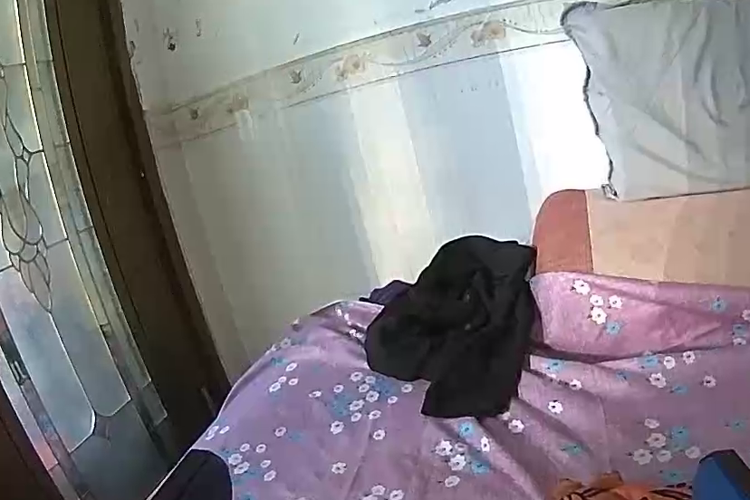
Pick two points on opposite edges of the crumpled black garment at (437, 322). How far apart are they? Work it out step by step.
Real size ≈ 23.9 cm
Endpoints: (379, 313), (534, 339)
Size in pixels = sqrt((534 - 379)^2 + (339 - 313)^2) = 157 px
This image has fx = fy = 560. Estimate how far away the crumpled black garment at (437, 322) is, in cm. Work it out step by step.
Depth = focal length * real size / size in pixels = 560 * 23.9 / 157 = 85.2 cm
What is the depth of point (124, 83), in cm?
102.9
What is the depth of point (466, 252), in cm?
96.1
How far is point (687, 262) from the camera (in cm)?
80.3
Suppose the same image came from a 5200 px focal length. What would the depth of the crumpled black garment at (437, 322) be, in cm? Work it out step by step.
Depth = focal length * real size / size in pixels = 5200 * 23.9 / 157 = 791.6 cm
